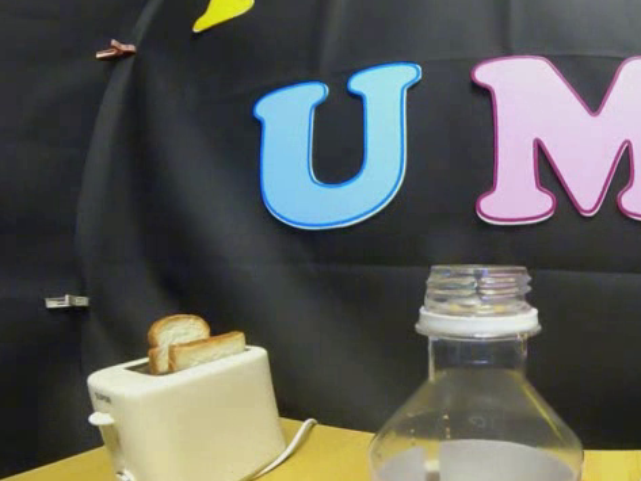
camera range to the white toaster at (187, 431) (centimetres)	39
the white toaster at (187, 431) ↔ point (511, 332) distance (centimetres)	39
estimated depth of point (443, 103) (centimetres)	62
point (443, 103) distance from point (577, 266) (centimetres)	34
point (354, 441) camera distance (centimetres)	51
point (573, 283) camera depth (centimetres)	50
